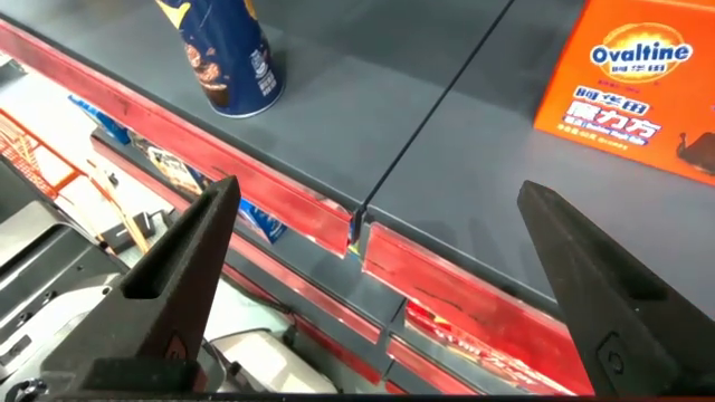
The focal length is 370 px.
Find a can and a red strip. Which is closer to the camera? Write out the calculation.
Can: pixel (227, 48), depth ≈ 25.0 cm
Red strip: pixel (495, 317), depth ≈ 21.6 cm
Depths: 21.6 < 25.0
Closer: red strip
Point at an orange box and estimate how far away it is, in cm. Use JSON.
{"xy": [629, 104], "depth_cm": 21.2}
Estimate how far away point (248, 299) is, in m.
1.171
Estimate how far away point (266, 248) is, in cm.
69.3
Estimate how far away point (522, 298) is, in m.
0.206
